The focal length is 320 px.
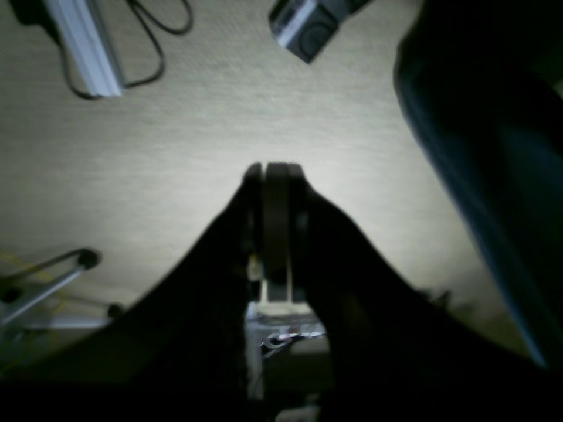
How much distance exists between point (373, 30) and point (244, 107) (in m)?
0.334

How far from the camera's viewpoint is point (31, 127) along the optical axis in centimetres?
78.7

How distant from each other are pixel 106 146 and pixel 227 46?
0.413 metres

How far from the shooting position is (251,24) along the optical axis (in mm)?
667

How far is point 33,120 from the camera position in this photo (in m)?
0.776

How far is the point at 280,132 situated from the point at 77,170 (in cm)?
56.0

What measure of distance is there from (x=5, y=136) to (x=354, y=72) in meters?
0.866

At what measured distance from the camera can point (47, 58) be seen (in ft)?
2.258

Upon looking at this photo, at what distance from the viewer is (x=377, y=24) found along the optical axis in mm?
681

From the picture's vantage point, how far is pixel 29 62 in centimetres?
68.9

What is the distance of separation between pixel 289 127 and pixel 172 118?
0.962 feet

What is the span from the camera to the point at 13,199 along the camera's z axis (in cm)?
92.5

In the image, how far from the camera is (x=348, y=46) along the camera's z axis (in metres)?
0.708

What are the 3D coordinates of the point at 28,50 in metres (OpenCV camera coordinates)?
(-0.529, -0.337, 0.673)

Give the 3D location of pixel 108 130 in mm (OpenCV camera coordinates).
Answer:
(-432, -202, 809)

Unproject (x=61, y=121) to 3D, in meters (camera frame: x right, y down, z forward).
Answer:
(-0.533, -0.217, 0.784)

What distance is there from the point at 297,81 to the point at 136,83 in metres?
0.367

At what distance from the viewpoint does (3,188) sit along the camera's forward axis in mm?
897
